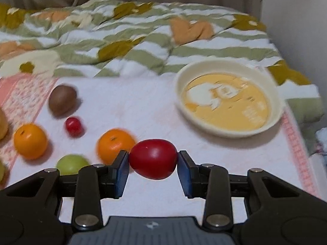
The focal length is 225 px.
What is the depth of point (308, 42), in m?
0.803
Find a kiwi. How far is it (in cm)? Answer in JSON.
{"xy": [62, 99], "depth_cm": 37.4}
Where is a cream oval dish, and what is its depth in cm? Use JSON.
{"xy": [229, 98], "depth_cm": 39.7}
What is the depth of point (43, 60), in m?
0.827
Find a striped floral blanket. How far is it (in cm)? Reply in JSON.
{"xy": [119, 38], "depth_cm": 96.8}
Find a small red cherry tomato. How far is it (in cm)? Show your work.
Pixel: (72, 126)
Opposite edges: (68, 117), (79, 137)
Span in the image = √((79 - 68)² + (137 - 117)²) = 23 px
Physical span ≈ 3.6 cm
Distance from the camera = focal length × physical span / span in the image = 225 × 3.6 / 23 = 35.2 cm
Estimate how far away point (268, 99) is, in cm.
38.4
